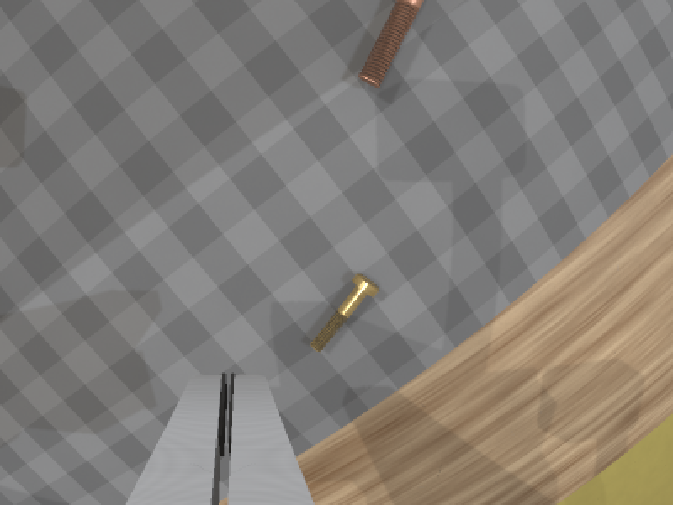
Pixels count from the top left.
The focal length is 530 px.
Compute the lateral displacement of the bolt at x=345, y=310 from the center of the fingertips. Just about 36 mm right.
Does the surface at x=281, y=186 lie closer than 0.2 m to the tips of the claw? yes
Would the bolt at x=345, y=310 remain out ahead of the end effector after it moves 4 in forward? no
